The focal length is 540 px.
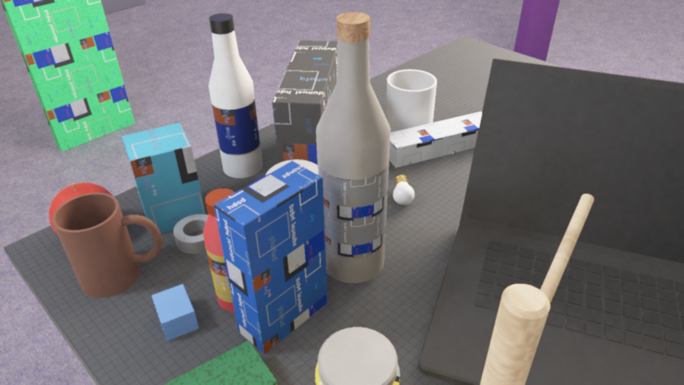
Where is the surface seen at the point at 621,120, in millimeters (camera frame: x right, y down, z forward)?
(325, -84, 632)

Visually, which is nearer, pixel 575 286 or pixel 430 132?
pixel 575 286

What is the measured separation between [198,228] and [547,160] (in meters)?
0.45

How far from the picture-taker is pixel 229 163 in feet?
2.61

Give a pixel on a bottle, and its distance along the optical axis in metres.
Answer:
(353, 160), 0.532 metres

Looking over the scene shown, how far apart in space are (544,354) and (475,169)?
0.800ft

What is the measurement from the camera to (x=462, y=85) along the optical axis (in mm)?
1040

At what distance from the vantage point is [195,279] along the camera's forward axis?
64.6 cm

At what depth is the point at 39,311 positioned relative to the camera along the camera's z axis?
4.750ft

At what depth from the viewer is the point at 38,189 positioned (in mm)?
1880

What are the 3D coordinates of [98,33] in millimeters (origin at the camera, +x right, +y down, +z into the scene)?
(-883, -578, 1971)

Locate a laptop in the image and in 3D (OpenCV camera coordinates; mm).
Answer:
(530, 213), at (234, 26, 674)

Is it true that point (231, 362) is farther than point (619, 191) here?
No

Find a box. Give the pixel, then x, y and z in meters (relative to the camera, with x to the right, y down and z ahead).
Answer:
(433, 140), at (0.139, -0.079, 0.821)

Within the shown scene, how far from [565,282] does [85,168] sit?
1818mm

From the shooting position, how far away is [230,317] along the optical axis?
1.966ft

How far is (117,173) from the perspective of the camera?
195.5cm

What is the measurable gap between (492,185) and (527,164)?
0.158 feet

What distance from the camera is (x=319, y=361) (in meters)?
0.44

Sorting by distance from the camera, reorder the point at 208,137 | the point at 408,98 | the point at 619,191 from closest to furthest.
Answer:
the point at 619,191 → the point at 408,98 → the point at 208,137
